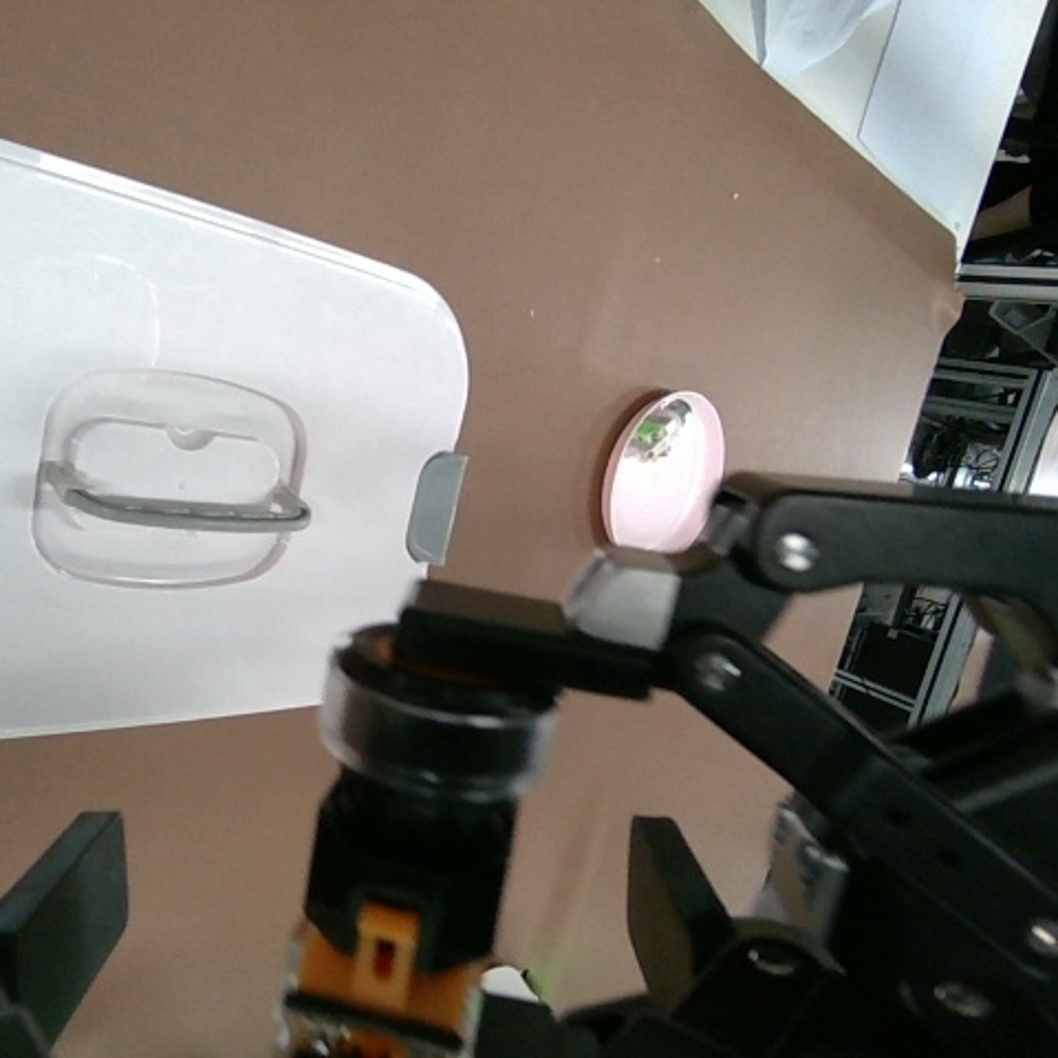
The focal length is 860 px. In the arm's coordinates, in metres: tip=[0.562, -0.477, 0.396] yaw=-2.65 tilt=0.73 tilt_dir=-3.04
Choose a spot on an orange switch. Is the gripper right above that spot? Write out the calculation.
Orange switch: pixel (386, 959)
Spot straight below the gripper: (18, 545)
Gap right in the picture ~ 0.007 m
Gap up in the picture ~ -0.037 m
Picture right, in the arm's axes = (cos(yaw), sin(yaw)) = (cos(-2.65), sin(-2.65)) = (-0.882, -0.472)
Picture up, in the arm's axes = (-sin(yaw), cos(yaw)) = (0.472, -0.882)
Move = gap right * picture right + gap up * picture up = 0.007 * (-0.882, -0.472) + (-0.037) * (0.472, -0.882) = (-0.024, 0.029) m
Target = tip + move = (0.562, -0.477) + (-0.024, 0.029) = (0.538, -0.448) m
Length of the move = sqrt((-0.024)**2 + 0.029**2) = 0.038 m
Lined up (within 0.02 m)? 0.038 >= 0.02, so no
